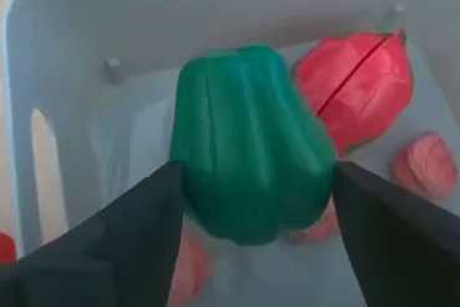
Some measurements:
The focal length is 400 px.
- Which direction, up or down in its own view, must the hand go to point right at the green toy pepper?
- Up
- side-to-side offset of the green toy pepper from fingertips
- 0.005 meters to the left
